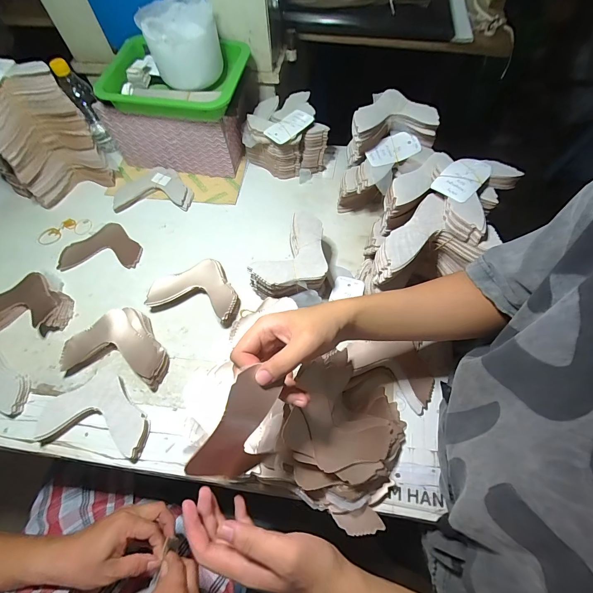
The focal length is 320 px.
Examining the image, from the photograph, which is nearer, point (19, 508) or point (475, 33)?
point (475, 33)

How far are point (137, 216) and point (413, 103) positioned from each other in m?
0.58

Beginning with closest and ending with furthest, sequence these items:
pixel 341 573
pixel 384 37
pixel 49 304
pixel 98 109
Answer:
pixel 341 573 → pixel 49 304 → pixel 98 109 → pixel 384 37

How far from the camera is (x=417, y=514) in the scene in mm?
428

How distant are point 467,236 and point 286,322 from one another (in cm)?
27.2

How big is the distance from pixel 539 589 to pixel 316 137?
2.329 ft

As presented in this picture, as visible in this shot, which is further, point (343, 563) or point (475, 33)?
point (475, 33)

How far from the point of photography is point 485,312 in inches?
14.43

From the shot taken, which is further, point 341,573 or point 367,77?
point 367,77

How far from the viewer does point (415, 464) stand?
0.45 metres

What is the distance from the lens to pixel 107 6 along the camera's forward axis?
61.7 centimetres

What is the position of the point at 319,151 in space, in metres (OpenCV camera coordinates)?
(0.050, -0.312, 0.684)

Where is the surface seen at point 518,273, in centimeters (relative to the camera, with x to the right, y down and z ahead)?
(23.1, -2.4, 33.1)

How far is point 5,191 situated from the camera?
0.71 m

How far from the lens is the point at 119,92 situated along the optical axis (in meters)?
0.57

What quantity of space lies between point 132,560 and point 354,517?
0.30m

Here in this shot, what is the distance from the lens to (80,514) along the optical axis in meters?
0.59

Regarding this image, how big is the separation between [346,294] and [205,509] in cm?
36.7

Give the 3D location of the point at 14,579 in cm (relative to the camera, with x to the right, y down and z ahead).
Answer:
(-35.1, 35.2, 39.6)

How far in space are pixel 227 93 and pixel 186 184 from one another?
0.725 feet

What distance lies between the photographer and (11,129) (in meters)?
0.56

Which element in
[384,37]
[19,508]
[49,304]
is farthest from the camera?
[19,508]

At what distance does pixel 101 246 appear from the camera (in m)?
0.64
